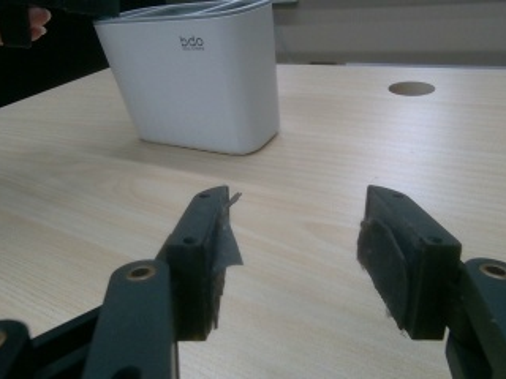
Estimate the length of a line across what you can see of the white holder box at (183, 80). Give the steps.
Real span ≈ 14.2 cm
Opposite edges: (118, 85), (276, 74)
Span in the image = √((276 - 118)² + (85 - 74)²) = 158 px
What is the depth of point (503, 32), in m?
1.255
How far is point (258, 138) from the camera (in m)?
0.293
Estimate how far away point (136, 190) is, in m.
0.270
